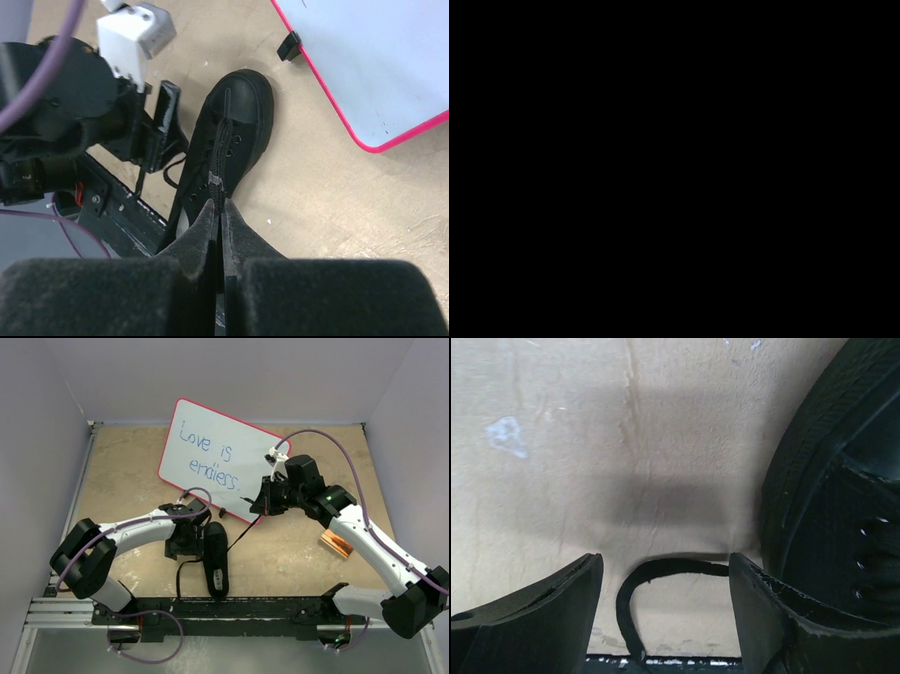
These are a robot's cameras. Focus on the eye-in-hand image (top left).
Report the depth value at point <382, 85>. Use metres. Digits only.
0.220
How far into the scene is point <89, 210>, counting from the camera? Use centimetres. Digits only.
52.5
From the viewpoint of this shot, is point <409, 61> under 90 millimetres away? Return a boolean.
false
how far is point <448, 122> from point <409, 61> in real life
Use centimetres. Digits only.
11.6
